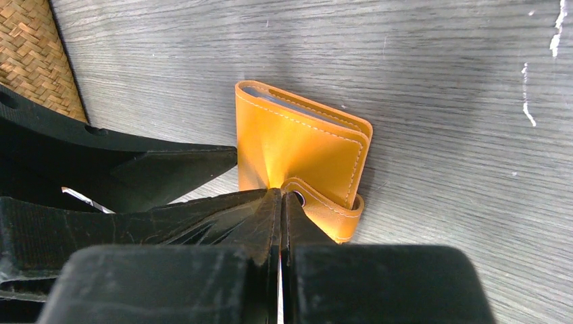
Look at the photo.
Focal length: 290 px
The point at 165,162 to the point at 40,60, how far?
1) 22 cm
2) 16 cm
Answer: 1) 22 cm
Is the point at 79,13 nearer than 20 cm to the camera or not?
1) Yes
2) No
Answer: 2) No
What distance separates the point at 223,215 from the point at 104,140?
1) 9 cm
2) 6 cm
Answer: 2) 6 cm
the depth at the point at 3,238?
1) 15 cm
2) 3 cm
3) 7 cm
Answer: 3) 7 cm
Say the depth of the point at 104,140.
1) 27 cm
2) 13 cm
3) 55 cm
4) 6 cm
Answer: 2) 13 cm
